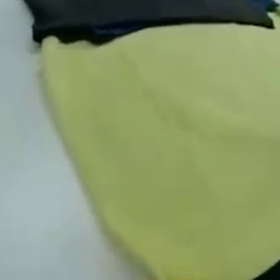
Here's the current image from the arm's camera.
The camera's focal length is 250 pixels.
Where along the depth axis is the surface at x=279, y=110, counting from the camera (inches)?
7.0 inches
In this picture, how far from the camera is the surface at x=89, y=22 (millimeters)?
209 millimeters
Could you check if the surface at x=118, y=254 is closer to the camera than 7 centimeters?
no
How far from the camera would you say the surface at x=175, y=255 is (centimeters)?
11.7 centimeters
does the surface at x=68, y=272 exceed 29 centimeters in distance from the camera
no
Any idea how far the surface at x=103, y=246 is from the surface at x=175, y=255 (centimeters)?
4.6 centimeters
